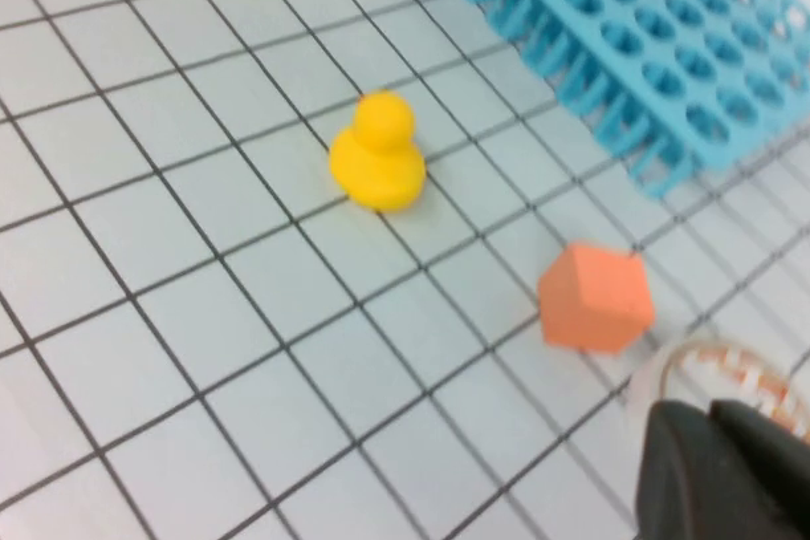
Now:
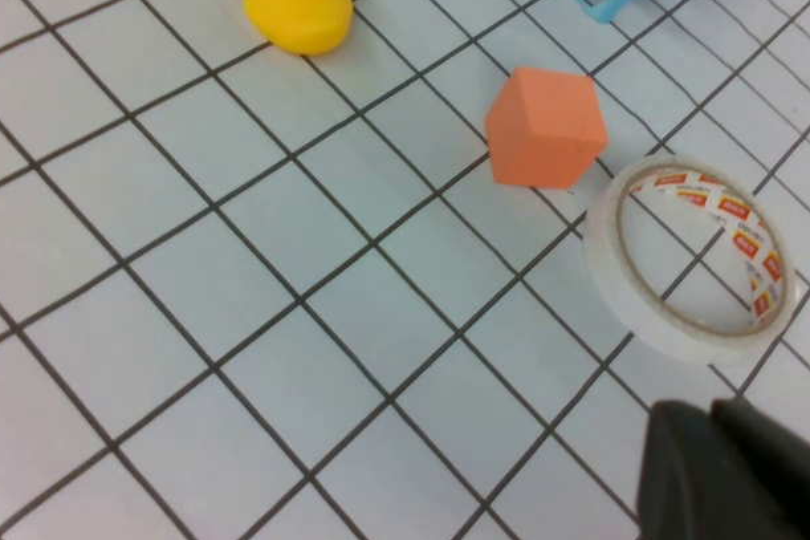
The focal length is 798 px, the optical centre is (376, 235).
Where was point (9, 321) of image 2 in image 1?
[94, 445]
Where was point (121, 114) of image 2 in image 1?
[210, 255]
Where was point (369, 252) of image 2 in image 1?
[422, 401]
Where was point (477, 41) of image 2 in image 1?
[536, 210]
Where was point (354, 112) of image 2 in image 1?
[418, 266]
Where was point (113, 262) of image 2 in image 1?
[190, 393]
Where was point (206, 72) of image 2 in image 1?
[288, 220]
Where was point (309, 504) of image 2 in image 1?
out of view
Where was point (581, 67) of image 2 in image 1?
[630, 239]
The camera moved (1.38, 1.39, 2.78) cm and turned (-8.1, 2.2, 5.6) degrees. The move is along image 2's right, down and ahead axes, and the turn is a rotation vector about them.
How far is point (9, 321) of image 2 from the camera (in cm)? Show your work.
Match in image 1: (94, 445)
Lens distortion: small
Without the rotation = (94, 445) rotated by (8.1, -2.2, -5.6) degrees = (84, 357)
Shift in x = 84 - 9 = 75 px
Pixels from centre = 84 - 376 = -292 px
Depth = (focal length · move right - pixels from centre · move ahead) / shift = (798 · 1.38 - (-292) · 2.78) / 75 = (1101.24 - (-811.76)) / 75 = 1913 / 75 = 25.5 cm
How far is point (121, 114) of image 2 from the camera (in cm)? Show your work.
Match in image 1: (210, 255)
Lens distortion: small
Without the rotation = (210, 255) rotated by (8.1, -2.2, -5.6) degrees = (174, 160)
Shift in x = 174 - 121 = 53 px
Pixels from centre = 174 - 376 = -202 px
Depth = (focal length · move right - pixels from centre · move ahead) / shift = (798 · 1.38 - (-202) · 2.78) / 53 = (1101.24 - (-561.56)) / 53 = 1662.8 / 53 = 31.4 cm
